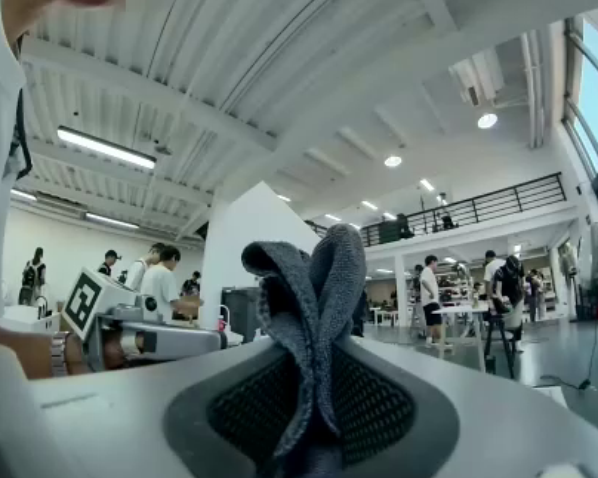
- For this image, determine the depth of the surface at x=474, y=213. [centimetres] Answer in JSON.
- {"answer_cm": 534.9}
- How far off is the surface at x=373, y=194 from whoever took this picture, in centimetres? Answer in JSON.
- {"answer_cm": 803.1}
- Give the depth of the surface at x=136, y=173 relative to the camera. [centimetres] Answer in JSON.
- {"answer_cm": 310.2}
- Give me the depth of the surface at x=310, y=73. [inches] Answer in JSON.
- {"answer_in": 61.7}
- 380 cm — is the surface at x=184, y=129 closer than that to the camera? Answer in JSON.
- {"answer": true}
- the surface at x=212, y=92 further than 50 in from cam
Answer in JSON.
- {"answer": true}
